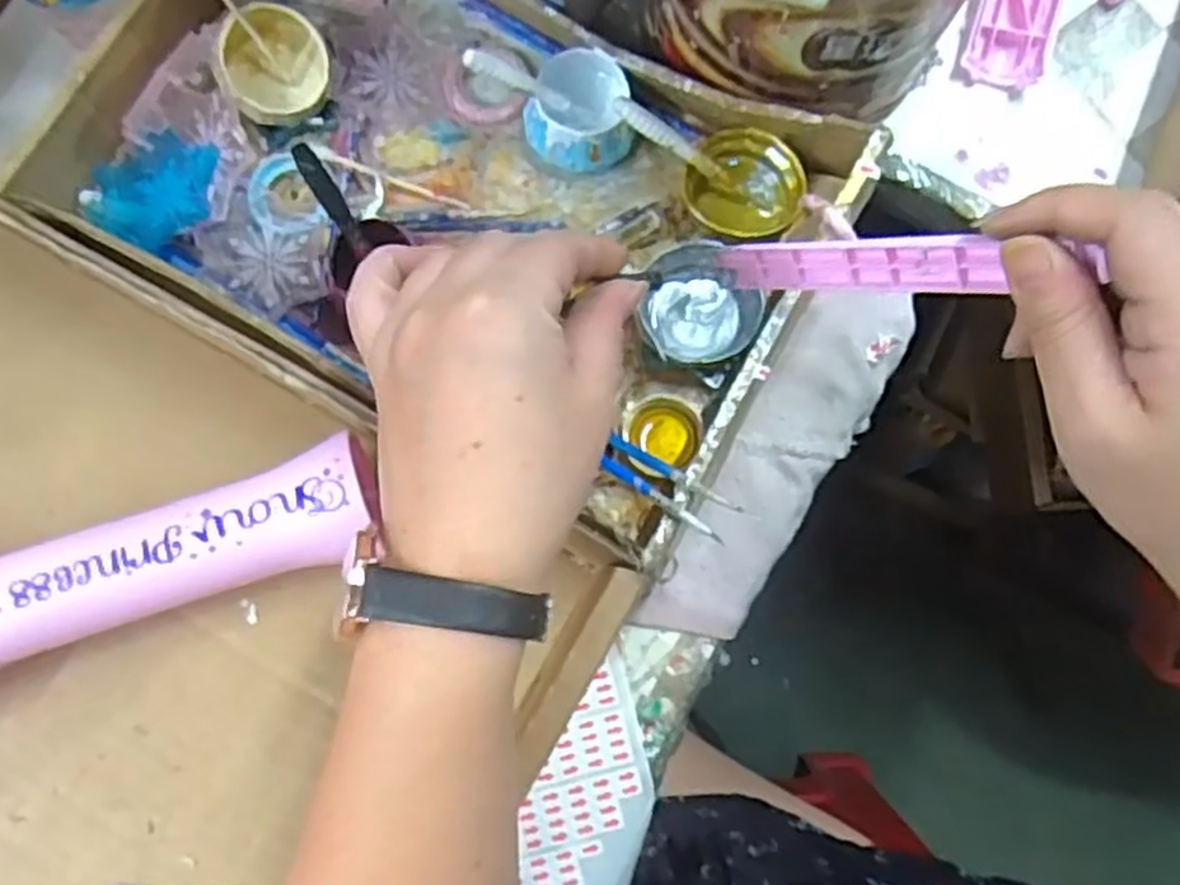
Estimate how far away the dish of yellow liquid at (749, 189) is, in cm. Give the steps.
Edges: (681, 184), (807, 184)
Real span ≈ 5.3 cm
Span in pixels = 807 − 681 = 126 px
Focal length ≈ 910 px
Distance = focal length × real span / span in pixels = 910 × 5.3 / 126 = 38.3 cm
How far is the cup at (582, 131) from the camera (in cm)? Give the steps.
Edges: (578, 47), (578, 173)
Real span ≈ 5.3 cm
Span in pixels = 173 − 47 = 126 px
Distance = focal length × real span / span in pixels = 910 × 5.3 / 126 = 38.3 cm
